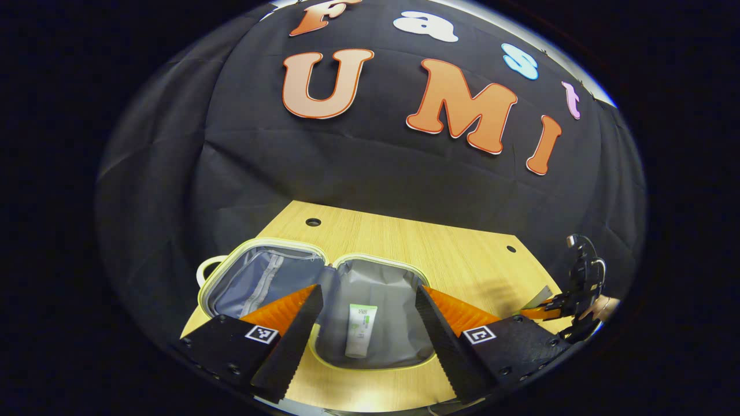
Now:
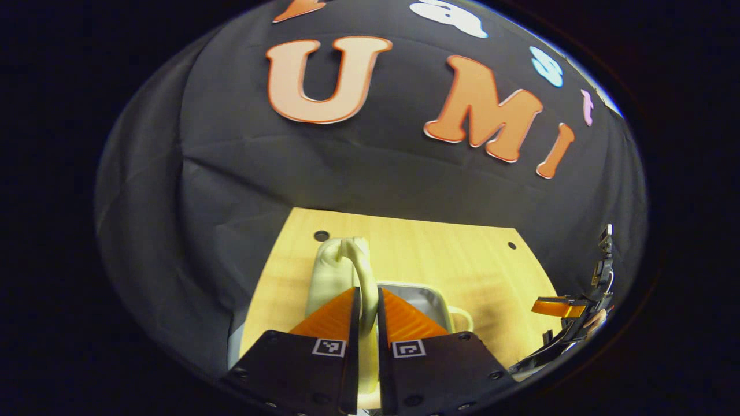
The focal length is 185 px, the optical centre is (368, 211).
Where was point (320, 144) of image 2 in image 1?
[319, 137]
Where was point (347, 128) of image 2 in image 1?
[342, 123]
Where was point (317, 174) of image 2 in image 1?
[315, 166]
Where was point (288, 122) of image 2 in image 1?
[294, 118]
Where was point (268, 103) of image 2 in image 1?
[281, 101]
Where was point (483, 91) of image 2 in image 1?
[454, 86]
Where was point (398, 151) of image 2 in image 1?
[385, 143]
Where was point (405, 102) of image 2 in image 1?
[388, 99]
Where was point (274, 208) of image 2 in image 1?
[275, 200]
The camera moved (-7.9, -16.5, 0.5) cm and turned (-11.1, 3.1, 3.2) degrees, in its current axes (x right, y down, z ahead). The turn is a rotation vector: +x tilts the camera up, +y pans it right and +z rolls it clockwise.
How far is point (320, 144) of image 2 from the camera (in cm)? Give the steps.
Match in image 1: (319, 137)
Lens distortion: too large to triangulate
Depth by eye ≈ 50.1 cm
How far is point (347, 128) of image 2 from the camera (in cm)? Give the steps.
Match in image 1: (342, 123)
Lens distortion: too large to triangulate
Depth by eye ≈ 46.0 cm
